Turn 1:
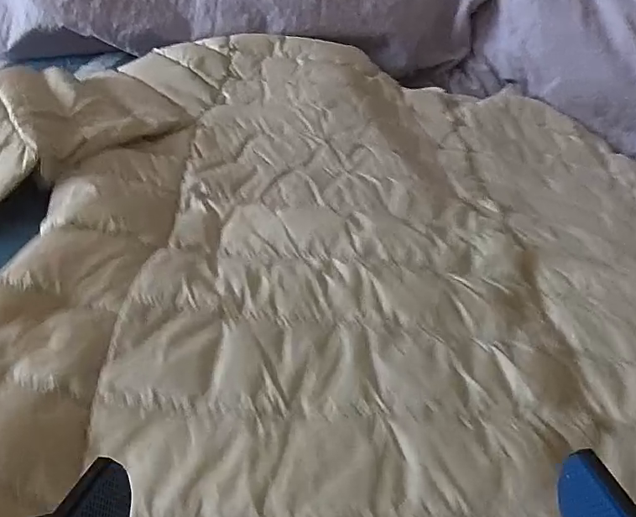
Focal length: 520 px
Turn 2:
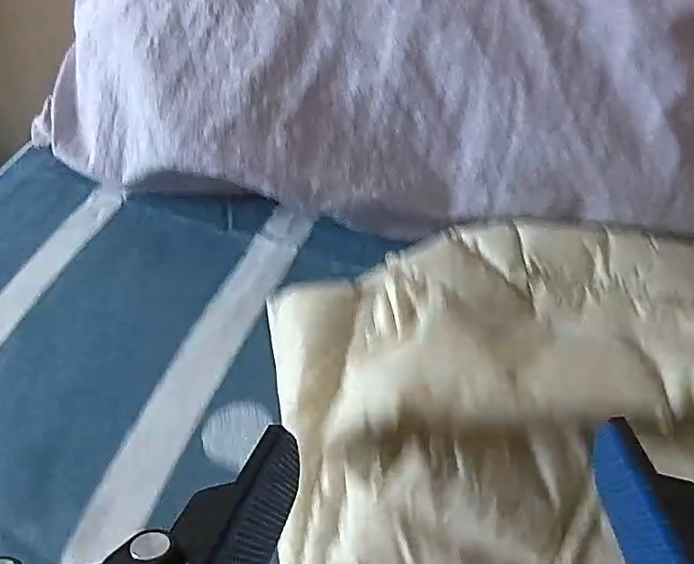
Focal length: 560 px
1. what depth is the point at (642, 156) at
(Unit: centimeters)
26.7
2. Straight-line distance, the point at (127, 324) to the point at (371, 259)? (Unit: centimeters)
14.8
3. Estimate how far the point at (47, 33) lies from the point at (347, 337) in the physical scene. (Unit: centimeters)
56.1
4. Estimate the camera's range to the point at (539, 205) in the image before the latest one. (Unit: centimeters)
36.8
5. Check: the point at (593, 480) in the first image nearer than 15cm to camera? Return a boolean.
true
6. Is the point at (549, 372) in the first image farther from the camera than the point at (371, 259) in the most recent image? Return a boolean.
false
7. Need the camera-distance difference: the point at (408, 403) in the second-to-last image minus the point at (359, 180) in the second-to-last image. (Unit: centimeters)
-12.1
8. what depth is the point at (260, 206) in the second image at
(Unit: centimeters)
36.5
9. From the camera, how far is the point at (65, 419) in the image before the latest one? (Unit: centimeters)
17.3
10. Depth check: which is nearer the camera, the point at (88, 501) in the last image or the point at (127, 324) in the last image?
point at (88, 501) in the last image
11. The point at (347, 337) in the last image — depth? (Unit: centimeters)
22.7
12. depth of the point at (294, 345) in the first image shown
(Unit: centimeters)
21.1
